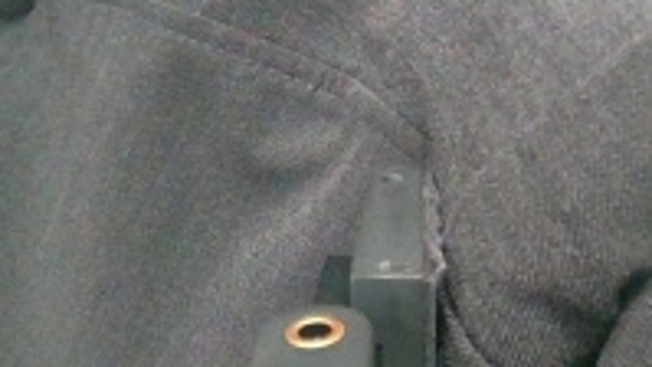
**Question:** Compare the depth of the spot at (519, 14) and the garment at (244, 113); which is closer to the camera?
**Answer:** spot at (519, 14)

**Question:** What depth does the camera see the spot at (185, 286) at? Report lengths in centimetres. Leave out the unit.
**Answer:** 14.9

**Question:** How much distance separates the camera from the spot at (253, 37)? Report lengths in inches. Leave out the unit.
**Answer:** 5.3

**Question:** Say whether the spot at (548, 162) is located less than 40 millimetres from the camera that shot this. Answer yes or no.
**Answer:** no

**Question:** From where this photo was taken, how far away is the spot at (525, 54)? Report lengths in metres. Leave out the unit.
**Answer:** 0.088

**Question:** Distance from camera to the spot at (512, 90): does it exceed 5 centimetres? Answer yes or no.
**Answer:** yes

